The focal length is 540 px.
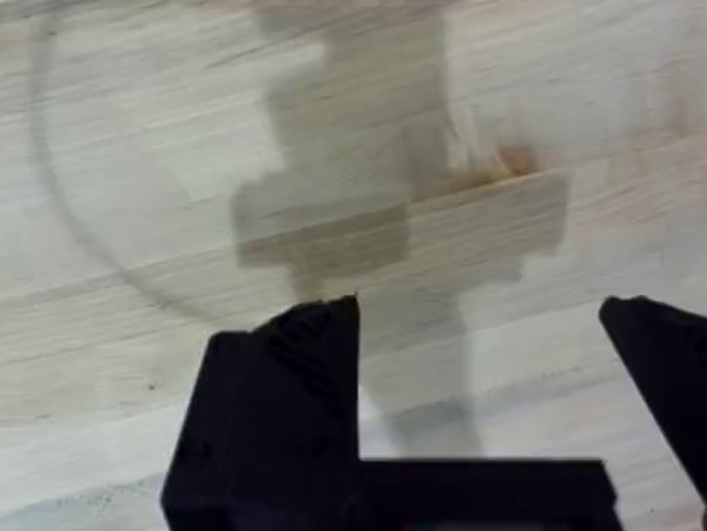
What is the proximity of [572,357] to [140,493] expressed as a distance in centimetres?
29.9

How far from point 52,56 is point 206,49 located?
0.072m

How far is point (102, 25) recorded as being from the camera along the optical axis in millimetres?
256

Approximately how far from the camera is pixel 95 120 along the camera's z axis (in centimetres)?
27.0

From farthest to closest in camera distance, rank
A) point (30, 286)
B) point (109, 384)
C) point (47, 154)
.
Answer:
point (109, 384) > point (30, 286) > point (47, 154)

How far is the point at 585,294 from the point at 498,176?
0.326 ft

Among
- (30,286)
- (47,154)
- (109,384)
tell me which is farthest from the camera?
(109,384)

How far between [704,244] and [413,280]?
0.607 feet

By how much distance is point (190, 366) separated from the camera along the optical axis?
325 millimetres

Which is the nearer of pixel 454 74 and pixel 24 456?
pixel 454 74

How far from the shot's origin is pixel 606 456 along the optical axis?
387 mm

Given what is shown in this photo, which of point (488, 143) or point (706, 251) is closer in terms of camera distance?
point (488, 143)

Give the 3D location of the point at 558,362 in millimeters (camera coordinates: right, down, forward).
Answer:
(136, 64, 352)

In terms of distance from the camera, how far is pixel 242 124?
278 mm

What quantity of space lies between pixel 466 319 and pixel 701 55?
0.637 ft

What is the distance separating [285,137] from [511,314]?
175mm

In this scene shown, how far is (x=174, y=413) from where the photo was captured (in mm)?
335

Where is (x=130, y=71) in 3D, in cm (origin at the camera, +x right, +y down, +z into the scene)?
(-10.9, -9.4, 26.4)

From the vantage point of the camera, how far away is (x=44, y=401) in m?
0.323

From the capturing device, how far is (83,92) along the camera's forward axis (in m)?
0.265

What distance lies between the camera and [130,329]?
0.312 m

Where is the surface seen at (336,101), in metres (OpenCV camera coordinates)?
(-0.009, -0.085, 0.279)

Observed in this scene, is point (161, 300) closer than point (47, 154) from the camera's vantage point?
No
